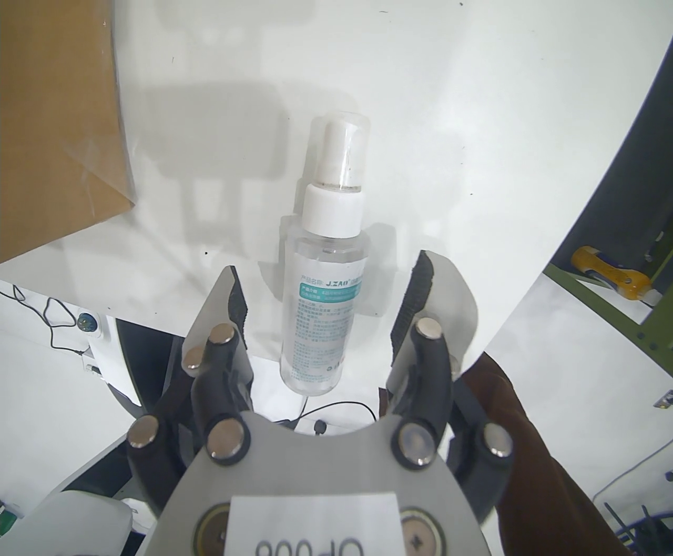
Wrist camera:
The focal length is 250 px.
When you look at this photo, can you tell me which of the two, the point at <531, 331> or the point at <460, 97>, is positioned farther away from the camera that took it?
point at <531, 331>
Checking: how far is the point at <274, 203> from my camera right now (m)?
0.135
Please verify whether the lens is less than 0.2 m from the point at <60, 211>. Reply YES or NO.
YES
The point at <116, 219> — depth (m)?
0.150
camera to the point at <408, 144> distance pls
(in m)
0.115
